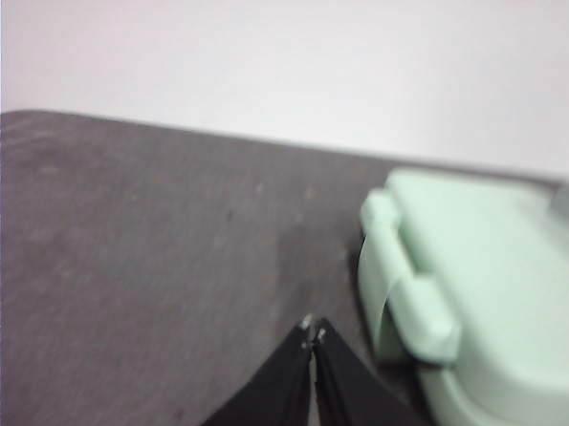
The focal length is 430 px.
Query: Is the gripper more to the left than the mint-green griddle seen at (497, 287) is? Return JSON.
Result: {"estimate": true}
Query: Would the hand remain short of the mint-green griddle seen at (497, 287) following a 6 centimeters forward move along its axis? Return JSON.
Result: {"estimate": true}
